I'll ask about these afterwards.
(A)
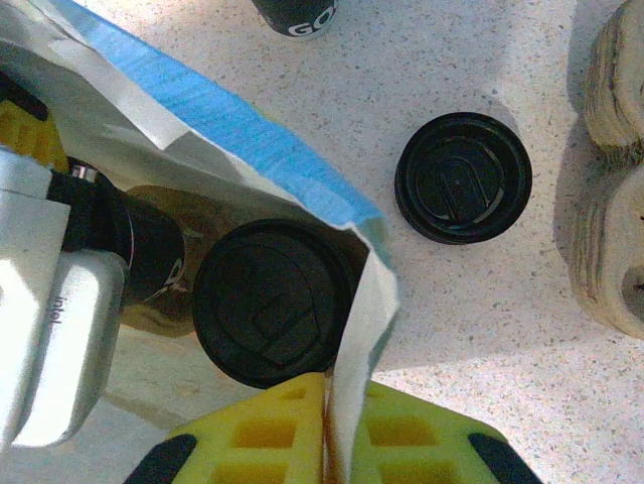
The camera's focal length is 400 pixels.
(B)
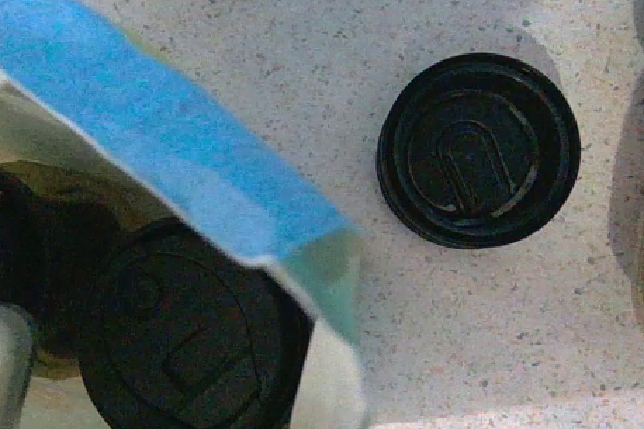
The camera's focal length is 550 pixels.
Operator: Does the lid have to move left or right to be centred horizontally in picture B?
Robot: left
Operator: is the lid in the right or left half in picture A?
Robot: right
